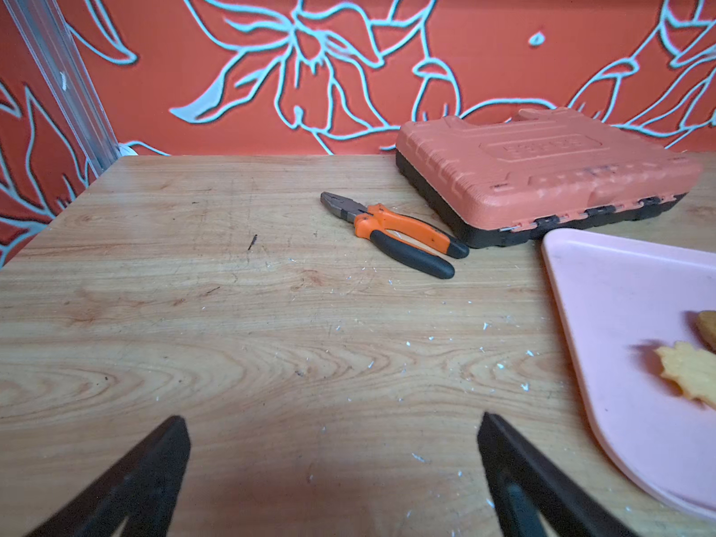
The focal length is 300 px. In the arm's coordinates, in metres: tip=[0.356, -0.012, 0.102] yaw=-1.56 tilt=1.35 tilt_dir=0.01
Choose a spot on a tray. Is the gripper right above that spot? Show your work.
Tray: pixel (639, 287)
Going straight down, the gripper lands at: (331, 512)
Gap right in the picture ≈ 0.267 m
Gap up in the picture ≈ 0.142 m
Picture right, in the arm's axes = (cos(yaw), sin(yaw)) = (cos(-1.56), sin(-1.56)) = (0.011, -1.000)
Picture up, in the arm's axes = (-sin(yaw), cos(yaw)) = (1.000, 0.011)
Move = gap right × picture right + gap up × picture up = 0.267 × (0.011, -1.000) + 0.142 × (1.000, 0.011) = (0.145, -0.265) m
Target = tip + move = (0.356, -0.012) + (0.145, -0.265) = (0.501, -0.277) m
Distance to move = √(0.145² + (-0.265)²) = 0.302 m
Lined up (within 0.02 m)? 0.302 ≥ 0.02, so no
